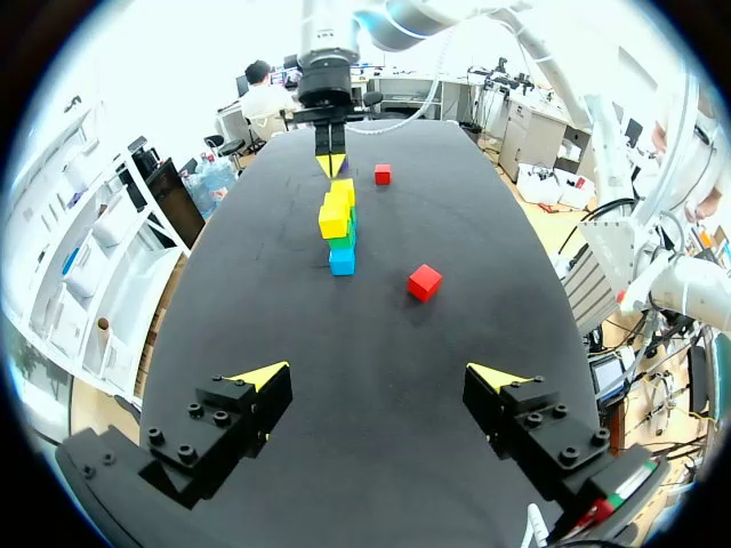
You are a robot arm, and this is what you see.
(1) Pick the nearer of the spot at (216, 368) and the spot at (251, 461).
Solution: spot at (251, 461)
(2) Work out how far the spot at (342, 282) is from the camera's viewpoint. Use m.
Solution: 0.331
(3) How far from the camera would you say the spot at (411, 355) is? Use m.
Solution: 0.265
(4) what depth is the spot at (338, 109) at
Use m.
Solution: 0.284
